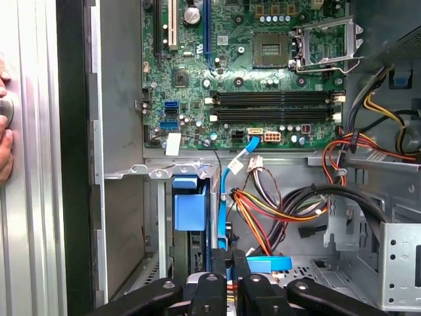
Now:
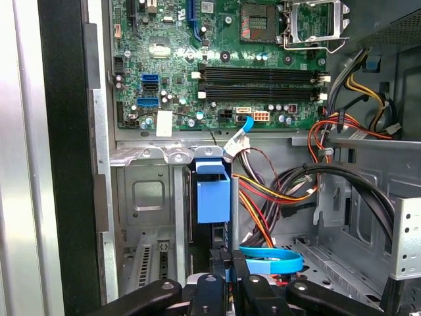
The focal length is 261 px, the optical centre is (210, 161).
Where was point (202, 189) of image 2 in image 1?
[178, 201]
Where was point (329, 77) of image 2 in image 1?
[344, 97]
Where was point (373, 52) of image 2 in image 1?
[401, 68]
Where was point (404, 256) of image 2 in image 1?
[392, 285]
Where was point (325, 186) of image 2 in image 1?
[336, 208]
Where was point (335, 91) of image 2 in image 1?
[353, 110]
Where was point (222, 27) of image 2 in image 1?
[235, 57]
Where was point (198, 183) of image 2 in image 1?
[176, 195]
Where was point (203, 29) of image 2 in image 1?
[217, 60]
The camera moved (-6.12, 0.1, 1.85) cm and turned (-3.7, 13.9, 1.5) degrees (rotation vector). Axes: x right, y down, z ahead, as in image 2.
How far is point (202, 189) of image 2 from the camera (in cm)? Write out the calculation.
In image 1: (178, 201)
Lens distortion: small
Without the rotation = (178, 201) rotated by (3.7, -13.9, -1.5) degrees = (112, 187)
Parallax in x = 112 − 202 = -90 px
Pixels from centre = 112 − 210 = -98 px
Depth = (focal length × move right − pixels from centre × move ahead) / parallax = (261 × (-6.12) − (-98) × 1.85) / (-90) = (-1597.32 − (-181.3)) / (-90) = -1416.02 / (-90) = 15.7 cm
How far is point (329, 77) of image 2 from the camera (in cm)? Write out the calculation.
In image 1: (344, 97)
Lens distortion: small
Without the rotation = (344, 97) rotated by (3.7, -13.9, -1.5) degrees = (271, 83)
Parallax in x = 271 − 329 = -58 px
Pixels from centre = 271 − 210 = 61 px
Depth = (focal length × move right − pixels from centre × move ahead) / parallax = (261 × (-6.12) − 61 × 1.85) / (-58) = (-1597.32 − 112.85) / (-58) = -1710.17 / (-58) = 29.5 cm
